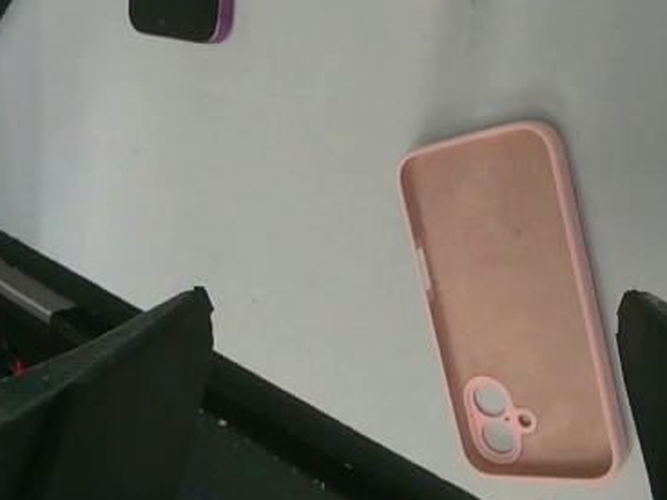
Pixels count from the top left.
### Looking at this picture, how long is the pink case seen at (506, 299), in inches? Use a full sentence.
The true length of the pink case seen at (506, 299), not its pixel size, is 6.1 in.

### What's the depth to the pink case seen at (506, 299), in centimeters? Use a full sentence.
From where the picture was taken, the pink case seen at (506, 299) is about 30.5 cm away.

